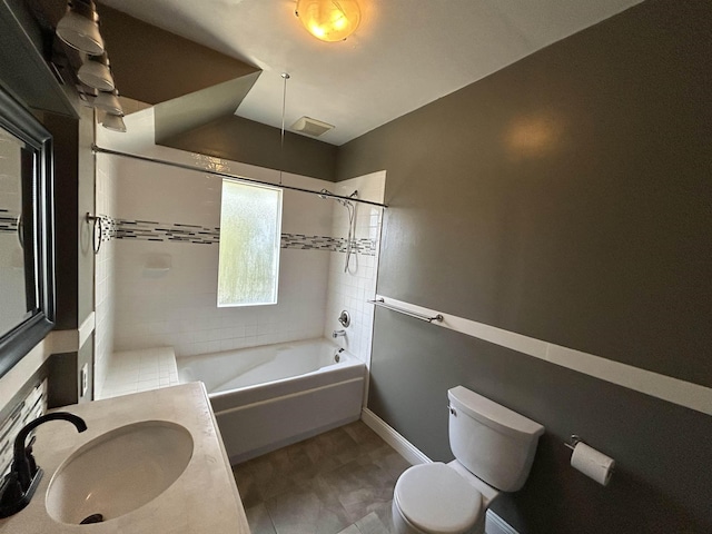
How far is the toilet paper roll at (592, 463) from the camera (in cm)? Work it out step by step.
Edge pixels: (572, 452), (610, 474)
True size: about 18.7 cm
Size in pixels = sqrt((610 - 572)^2 + (474 - 452)^2) = 44 px
Focal length: about 280 px
Distance from the camera = focal length * true size / size in pixels = 280 * 18.7 / 44 = 119.0 cm
